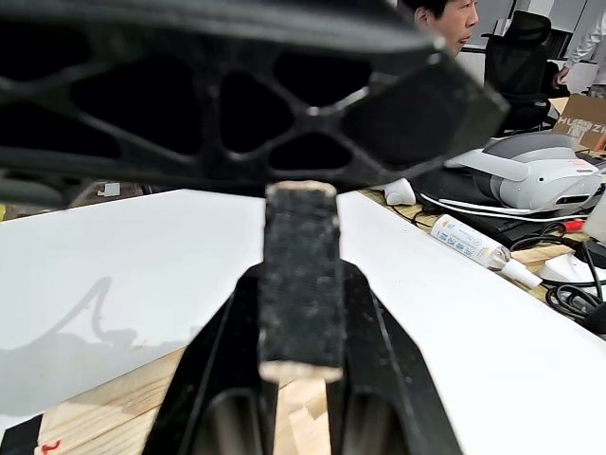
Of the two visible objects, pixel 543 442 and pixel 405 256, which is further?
pixel 405 256

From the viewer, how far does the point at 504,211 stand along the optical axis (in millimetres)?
436

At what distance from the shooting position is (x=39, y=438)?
179 millimetres

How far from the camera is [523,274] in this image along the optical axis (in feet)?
1.154

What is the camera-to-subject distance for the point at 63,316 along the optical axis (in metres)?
0.277

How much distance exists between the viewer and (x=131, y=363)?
24.2 cm

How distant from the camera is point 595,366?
0.263m

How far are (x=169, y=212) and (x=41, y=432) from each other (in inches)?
12.29

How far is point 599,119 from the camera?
0.864 metres

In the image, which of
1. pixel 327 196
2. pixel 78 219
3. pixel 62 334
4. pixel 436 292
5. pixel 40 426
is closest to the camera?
pixel 327 196

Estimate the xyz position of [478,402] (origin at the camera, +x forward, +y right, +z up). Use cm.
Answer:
(23.3, 14.2, -12.8)

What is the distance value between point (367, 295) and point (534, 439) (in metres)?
0.244

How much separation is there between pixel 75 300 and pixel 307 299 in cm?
33.5

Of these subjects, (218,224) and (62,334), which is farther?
(218,224)

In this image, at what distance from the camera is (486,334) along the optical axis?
0.288 meters

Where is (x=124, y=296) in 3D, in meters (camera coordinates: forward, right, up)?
(0.302, -0.187, -0.054)

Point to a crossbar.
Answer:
[301,285]

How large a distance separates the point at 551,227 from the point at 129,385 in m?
0.574
